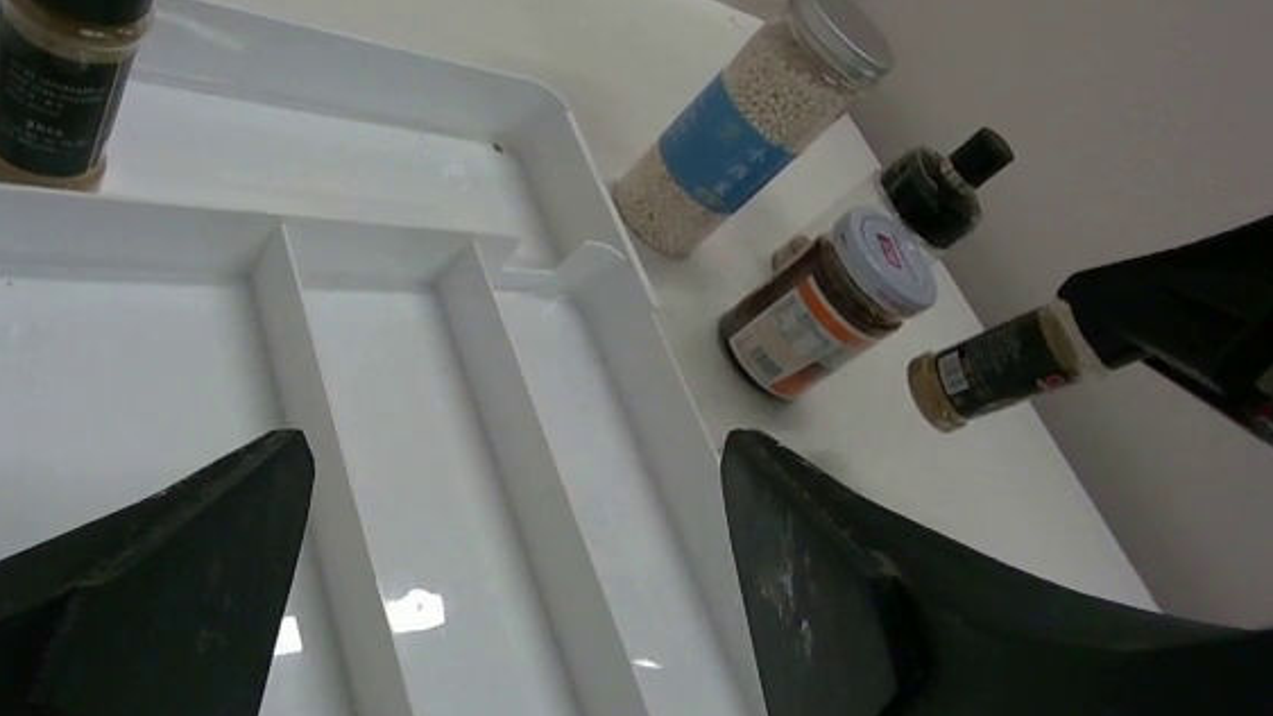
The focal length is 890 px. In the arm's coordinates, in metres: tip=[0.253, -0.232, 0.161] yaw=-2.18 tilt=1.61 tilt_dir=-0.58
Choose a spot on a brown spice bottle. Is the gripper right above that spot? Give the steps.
Brown spice bottle: pixel (71, 23)
Spot straight below the gripper: (230, 711)
Gap right in the image: about -0.106 m
Gap up in the image: about 0.137 m
Image right, in the arm's axes = (cos(yaw), sin(yaw)) = (cos(-2.18), sin(-2.18)) = (-0.572, -0.820)
Image up, in the arm's axes = (-sin(yaw), cos(yaw)) = (0.820, -0.572)
Move = gap right * image right + gap up * image up = -0.106 * (-0.572, -0.820) + 0.137 * (0.820, -0.572) = (0.173, 0.009) m
Target = tip + move = (0.253, -0.232) + (0.173, 0.009) = (0.426, -0.223) m
Length of the move = sqrt(0.173^2 + 0.009^2) = 0.173 m
Lined up (within 0.02 m)? 0.173 >= 0.02, so no
